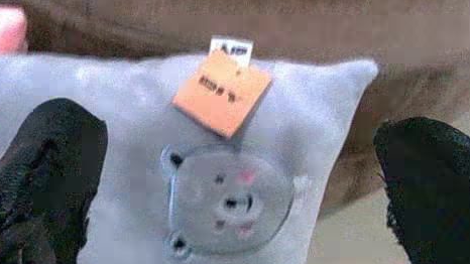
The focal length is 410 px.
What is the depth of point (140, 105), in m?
0.246
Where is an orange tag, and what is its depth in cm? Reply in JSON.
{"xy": [223, 91], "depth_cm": 24.3}
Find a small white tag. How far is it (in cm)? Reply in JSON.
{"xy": [238, 49], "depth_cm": 26.3}
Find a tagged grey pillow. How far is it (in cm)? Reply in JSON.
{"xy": [203, 219], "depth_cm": 24.7}
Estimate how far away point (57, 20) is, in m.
0.333
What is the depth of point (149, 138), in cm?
24.4
